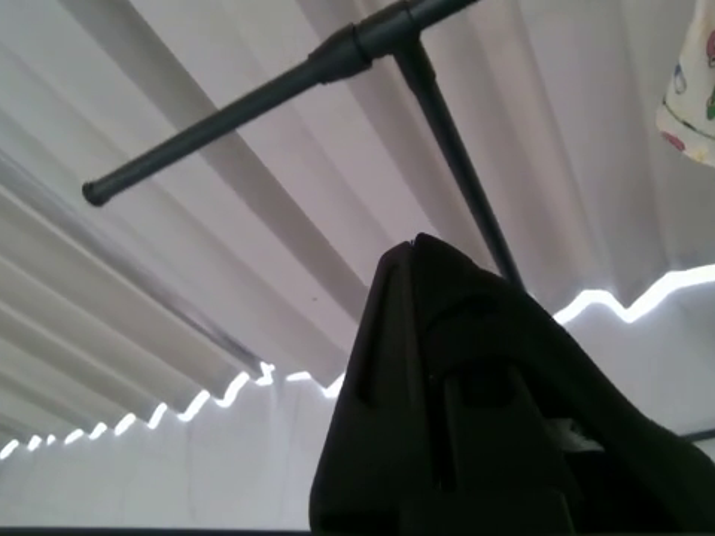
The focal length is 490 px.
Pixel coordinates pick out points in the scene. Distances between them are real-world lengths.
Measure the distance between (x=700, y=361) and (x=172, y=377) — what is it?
1.49 m

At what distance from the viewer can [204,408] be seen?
1.66 m

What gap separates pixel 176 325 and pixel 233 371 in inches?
11.48

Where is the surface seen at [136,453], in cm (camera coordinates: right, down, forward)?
(-77.6, 65.3, 172.2)

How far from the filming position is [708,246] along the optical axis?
114.2 centimetres

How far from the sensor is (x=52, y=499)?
5.918 feet

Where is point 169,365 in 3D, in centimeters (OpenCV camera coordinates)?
(-58.9, 30.6, 153.8)

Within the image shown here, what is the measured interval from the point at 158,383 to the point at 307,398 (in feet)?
1.71

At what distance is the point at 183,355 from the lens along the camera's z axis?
1498mm

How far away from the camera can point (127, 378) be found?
5.228 feet

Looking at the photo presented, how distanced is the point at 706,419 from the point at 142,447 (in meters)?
1.69

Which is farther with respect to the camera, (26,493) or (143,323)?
(26,493)

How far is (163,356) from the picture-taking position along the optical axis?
149.8 cm

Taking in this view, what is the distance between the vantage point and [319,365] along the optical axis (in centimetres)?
150.3

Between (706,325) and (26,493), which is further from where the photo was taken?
(26,493)

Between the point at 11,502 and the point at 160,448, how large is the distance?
0.76 metres

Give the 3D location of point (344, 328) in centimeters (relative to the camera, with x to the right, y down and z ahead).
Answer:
(-3.5, 17.3, 139.4)

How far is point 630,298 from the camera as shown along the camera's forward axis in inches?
47.72

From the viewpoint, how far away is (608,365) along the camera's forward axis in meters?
1.16

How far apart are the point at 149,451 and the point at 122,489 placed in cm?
14.6
